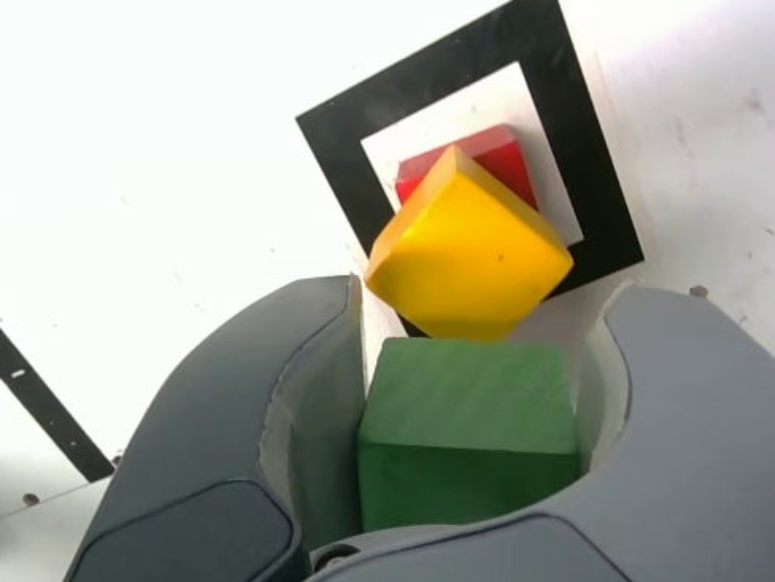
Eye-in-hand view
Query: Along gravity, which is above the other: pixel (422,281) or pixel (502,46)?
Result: pixel (422,281)
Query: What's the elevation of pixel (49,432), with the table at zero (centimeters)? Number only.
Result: 0.0
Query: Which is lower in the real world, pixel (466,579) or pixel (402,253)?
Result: pixel (402,253)
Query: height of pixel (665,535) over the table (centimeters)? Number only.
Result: 19.0
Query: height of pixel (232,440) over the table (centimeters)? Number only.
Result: 17.3
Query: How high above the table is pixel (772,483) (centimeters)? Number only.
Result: 18.3
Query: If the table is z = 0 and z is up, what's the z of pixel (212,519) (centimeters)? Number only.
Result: 18.5
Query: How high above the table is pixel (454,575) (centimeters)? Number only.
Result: 19.5
